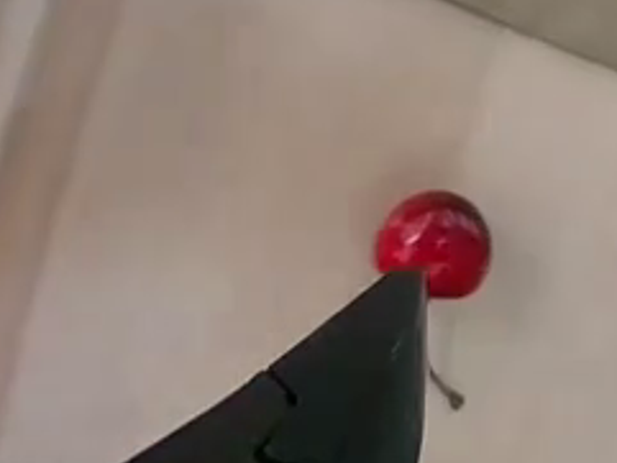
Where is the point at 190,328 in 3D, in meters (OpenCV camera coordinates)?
(-0.023, 0.020, 0.185)

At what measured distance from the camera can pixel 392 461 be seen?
83 mm

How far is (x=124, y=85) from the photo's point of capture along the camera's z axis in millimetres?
171

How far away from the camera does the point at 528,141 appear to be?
184 millimetres

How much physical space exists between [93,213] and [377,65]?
65 millimetres

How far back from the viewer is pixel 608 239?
0.19 meters

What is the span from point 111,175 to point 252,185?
27 mm

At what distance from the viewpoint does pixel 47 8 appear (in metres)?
0.17

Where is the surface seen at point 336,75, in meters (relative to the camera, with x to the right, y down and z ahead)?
(0.006, -0.033, 0.176)

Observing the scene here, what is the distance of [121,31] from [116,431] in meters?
0.08

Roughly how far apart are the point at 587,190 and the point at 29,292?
0.12 m

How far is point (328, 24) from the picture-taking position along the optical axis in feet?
0.57

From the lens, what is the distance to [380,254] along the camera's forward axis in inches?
6.95

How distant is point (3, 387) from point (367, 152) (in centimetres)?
8.6

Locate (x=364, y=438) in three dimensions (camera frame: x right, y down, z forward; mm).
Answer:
(5, 17, 70)

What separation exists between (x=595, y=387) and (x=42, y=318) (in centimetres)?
12.7

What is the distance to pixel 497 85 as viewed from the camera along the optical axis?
0.592ft

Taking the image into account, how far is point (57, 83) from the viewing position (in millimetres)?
170
